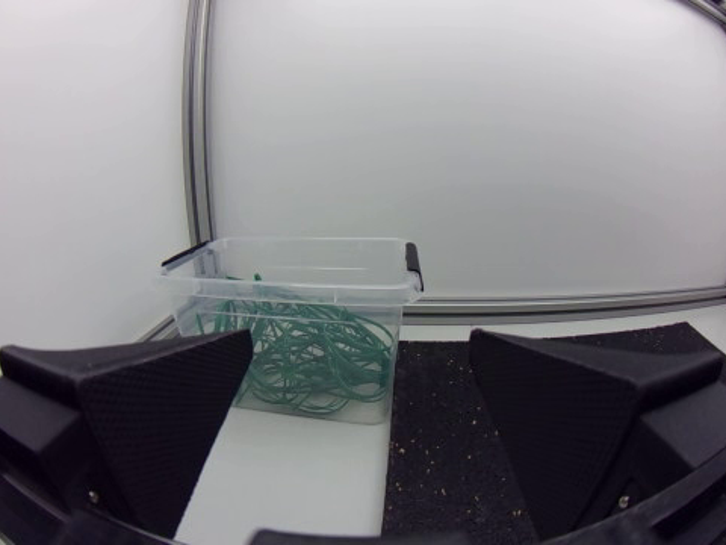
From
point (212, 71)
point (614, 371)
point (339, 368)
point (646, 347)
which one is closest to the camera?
point (614, 371)

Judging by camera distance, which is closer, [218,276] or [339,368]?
[339,368]

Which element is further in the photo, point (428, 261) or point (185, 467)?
point (428, 261)

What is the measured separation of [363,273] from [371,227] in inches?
6.71

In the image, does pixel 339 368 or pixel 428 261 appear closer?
pixel 339 368

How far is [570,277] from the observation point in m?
0.59

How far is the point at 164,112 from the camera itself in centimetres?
46.9

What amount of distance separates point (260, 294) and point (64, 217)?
284mm

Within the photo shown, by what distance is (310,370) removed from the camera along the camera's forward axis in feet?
1.11

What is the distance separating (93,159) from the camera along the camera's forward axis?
1.091ft

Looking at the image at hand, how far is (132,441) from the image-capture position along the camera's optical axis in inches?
1.97

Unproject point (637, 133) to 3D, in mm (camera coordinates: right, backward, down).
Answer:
(557, -484, -264)

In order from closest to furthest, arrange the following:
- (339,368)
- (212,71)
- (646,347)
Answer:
(339,368), (646,347), (212,71)

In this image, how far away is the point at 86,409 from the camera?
39mm

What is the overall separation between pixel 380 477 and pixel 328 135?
1.702ft

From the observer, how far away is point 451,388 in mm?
402

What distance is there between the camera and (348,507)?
0.25 m

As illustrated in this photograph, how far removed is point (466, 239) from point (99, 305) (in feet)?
1.97

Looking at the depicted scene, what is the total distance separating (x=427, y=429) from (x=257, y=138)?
54.2 centimetres

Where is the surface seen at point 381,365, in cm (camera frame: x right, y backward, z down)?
(1.8, -32.5, 9.1)

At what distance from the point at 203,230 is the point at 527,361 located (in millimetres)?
632

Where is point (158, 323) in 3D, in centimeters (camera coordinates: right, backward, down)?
(-34.5, -50.3, 9.2)

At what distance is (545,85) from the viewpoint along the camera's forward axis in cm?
48.5
